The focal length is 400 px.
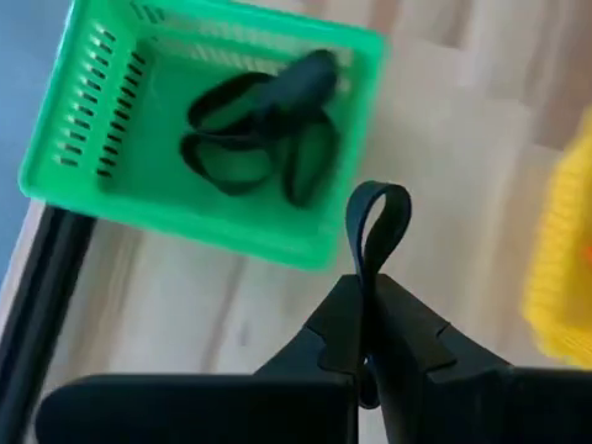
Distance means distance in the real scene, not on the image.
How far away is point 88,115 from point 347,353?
0.208m

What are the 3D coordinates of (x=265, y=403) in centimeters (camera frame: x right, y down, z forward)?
(-0.3, 1.6, 3.5)

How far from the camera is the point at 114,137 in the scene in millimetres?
239

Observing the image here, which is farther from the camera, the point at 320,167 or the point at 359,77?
the point at 320,167

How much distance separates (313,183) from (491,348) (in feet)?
0.445

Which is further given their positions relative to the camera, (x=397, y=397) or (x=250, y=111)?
(x=250, y=111)

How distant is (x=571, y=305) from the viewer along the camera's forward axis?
0.666 feet

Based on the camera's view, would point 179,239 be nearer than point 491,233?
No

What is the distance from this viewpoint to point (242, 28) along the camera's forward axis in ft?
0.658

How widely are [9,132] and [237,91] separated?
0.797 meters

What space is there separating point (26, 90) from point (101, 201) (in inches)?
31.42

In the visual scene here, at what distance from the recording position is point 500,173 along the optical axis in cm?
21.8

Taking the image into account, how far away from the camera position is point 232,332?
0.766ft

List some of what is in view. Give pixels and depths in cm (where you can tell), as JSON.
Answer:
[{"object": "green basket", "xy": [80, 117], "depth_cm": 21.3}, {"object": "black band", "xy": [378, 228]}]

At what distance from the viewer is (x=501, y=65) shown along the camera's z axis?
223 millimetres

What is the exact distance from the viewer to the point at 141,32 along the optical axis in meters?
0.231

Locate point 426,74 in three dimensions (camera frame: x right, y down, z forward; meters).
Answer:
(0.077, -0.087, 0.229)

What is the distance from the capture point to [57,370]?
9.72 inches
